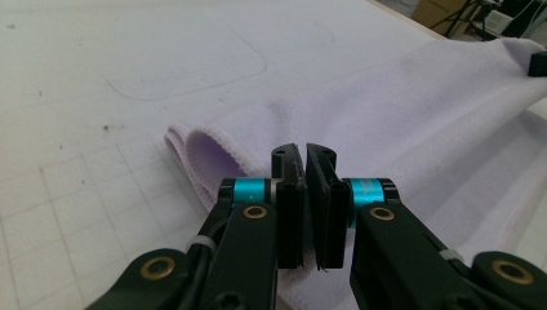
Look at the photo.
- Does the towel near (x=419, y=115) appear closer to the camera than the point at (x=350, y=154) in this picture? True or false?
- false
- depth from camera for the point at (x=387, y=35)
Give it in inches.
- 16.3 inches
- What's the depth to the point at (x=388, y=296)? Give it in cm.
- 5.6 centimeters
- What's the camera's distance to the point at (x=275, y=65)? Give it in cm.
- 28.5 centimeters
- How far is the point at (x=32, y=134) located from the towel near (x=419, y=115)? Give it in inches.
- 10.4 inches
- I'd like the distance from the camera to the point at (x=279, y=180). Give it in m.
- 0.089 meters
